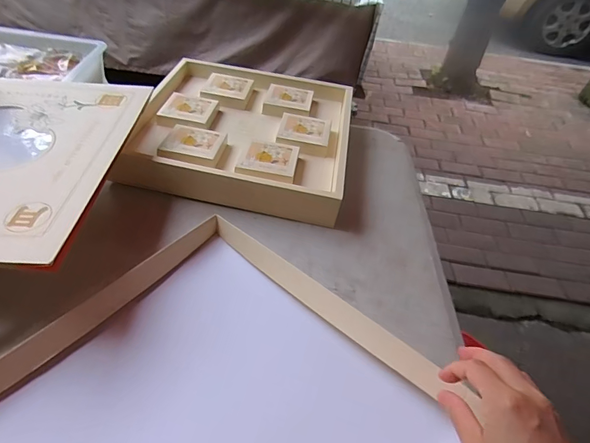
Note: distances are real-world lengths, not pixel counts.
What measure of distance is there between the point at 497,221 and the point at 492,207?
0.098 meters

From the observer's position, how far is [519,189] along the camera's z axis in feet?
7.183

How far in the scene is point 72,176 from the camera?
1.447ft

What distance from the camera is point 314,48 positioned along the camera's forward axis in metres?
2.136

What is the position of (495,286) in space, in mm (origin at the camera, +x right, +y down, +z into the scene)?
(771, 250, 1625)

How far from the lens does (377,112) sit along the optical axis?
2.646 meters

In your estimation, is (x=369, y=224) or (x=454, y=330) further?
(x=369, y=224)

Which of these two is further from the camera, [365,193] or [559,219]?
[559,219]

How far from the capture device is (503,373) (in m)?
0.334

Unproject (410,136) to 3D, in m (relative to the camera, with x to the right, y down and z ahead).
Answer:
(0.680, -0.503, 2.455)

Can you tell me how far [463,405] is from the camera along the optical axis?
34.1 centimetres

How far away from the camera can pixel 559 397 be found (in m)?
1.280

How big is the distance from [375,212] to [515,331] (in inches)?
46.51

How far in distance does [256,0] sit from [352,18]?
48.9 centimetres

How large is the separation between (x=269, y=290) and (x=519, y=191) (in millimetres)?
2076

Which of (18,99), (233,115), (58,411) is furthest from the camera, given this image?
(233,115)

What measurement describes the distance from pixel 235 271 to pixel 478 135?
2479mm

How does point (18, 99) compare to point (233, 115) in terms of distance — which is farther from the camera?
point (233, 115)

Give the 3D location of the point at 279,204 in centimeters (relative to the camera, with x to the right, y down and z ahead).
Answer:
(-2.4, -2.5, 60.3)

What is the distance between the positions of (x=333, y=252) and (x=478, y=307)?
1.218 metres

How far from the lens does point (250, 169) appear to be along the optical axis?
589mm

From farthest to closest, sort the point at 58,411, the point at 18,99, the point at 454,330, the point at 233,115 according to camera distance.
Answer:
the point at 233,115 → the point at 18,99 → the point at 454,330 → the point at 58,411

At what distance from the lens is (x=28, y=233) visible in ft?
1.232
